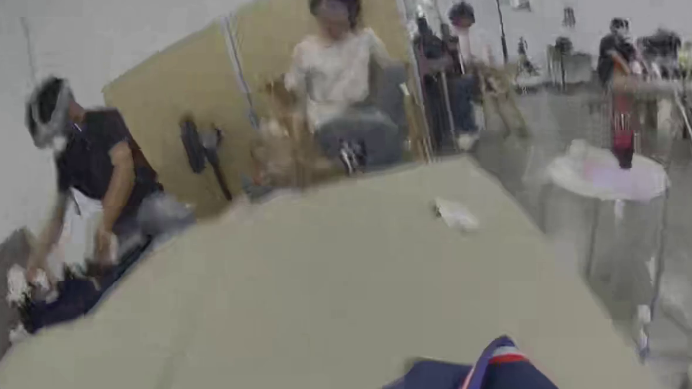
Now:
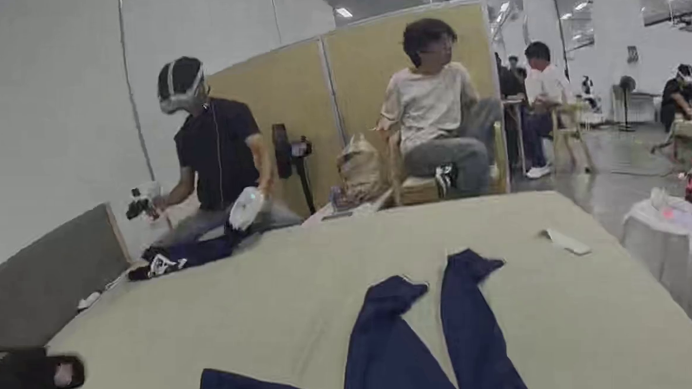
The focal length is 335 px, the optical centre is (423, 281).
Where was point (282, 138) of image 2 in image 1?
[189, 132]
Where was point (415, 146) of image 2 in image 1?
[323, 123]
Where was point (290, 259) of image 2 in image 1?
[178, 264]
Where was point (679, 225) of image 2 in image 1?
[605, 184]
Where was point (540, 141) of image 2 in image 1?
[471, 106]
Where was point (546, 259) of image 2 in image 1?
[431, 237]
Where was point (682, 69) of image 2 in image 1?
[615, 23]
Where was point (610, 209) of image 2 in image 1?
[543, 171]
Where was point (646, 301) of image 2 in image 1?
[542, 286]
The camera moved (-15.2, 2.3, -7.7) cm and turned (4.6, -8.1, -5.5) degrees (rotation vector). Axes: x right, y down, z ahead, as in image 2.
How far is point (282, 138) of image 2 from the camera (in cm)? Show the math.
Match in image 1: (189, 132)
Lens distortion: too large to triangulate
Depth by eye ~ 172.8 cm
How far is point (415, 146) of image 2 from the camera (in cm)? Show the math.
Match in image 1: (323, 123)
Lens distortion: too large to triangulate
Depth by eye ~ 155.2 cm
